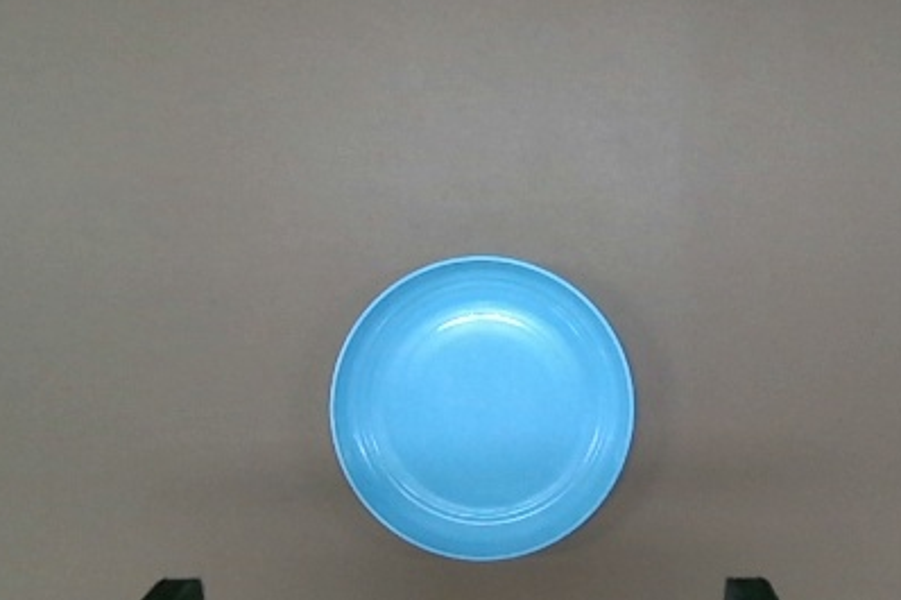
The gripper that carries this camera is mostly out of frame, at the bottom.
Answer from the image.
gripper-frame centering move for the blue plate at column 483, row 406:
17 mm left; 70 mm down
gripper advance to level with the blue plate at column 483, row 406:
417 mm
